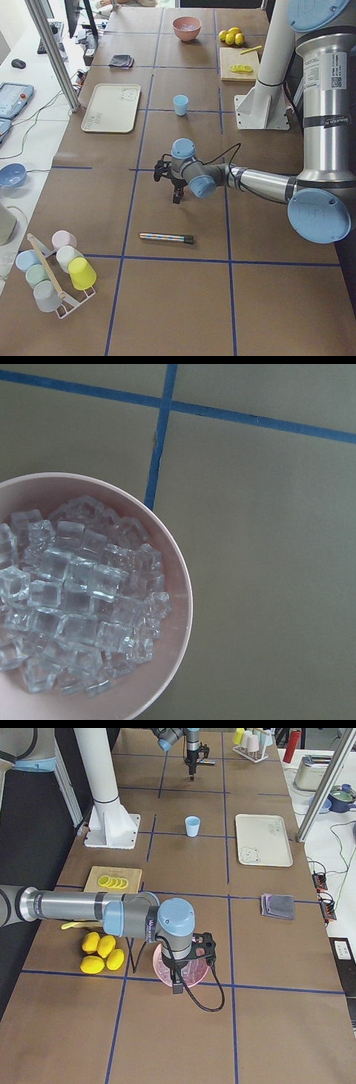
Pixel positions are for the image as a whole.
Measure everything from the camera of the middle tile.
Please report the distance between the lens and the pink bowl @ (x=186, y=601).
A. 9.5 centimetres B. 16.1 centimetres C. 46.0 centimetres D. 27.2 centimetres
D
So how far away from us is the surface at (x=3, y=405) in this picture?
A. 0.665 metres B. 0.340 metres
B
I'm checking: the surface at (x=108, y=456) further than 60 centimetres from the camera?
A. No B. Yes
A
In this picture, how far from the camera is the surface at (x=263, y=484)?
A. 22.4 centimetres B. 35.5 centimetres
B
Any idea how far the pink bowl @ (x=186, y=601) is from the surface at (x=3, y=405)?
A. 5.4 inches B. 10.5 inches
B
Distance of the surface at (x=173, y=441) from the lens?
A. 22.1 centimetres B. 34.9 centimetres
B
